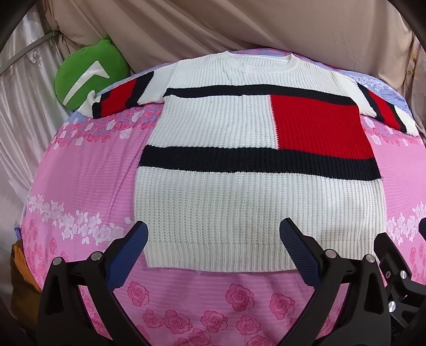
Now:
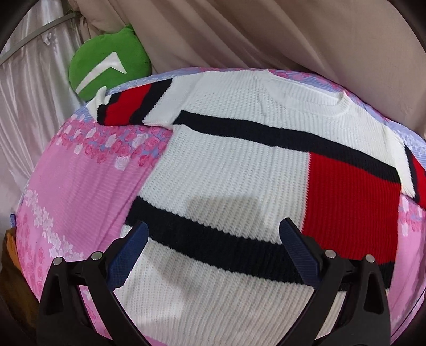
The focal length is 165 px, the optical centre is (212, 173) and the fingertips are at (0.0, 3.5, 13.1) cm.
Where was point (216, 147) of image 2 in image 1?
[199, 103]
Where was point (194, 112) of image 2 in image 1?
[178, 87]
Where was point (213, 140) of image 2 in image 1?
[196, 100]
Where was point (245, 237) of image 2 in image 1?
[236, 147]
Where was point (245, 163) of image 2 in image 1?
[223, 108]
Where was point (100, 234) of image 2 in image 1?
[115, 188]
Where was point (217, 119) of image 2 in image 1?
[196, 89]
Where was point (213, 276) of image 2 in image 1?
[220, 180]
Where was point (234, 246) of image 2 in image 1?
[229, 154]
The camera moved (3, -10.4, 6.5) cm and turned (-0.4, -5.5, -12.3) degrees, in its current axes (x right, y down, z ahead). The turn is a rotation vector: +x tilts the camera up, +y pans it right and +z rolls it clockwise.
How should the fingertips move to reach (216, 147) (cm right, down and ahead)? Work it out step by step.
In image 1: (199, 103)
Lens distortion: too large to triangulate
Estimated depth ≈ 24.6 cm
Right of the camera ≈ 0.5 cm
Down from the camera ≈ -4.0 cm
From the fingertips = (right, down, depth) - fingertips = (0.5, -4.0, 24.6) - (0.0, 3.5, 13.1) = (0.5, -7.5, 11.5) cm
If I closed now, would that point be between the fingertips? no
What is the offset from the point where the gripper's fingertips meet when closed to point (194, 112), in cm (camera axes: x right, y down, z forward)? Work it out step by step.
In image 1: (178, 87)
Lens distortion: too large to triangulate
Estimated depth ≈ 28.5 cm
Right of the camera ≈ -3.3 cm
Down from the camera ≈ -11.2 cm
From the fingertips = (right, down, depth) - fingertips = (-3.3, -11.2, 28.5) - (0.0, 3.5, 13.1) = (-3.3, -14.7, 15.4) cm
If I closed now, would that point be between the fingertips? no
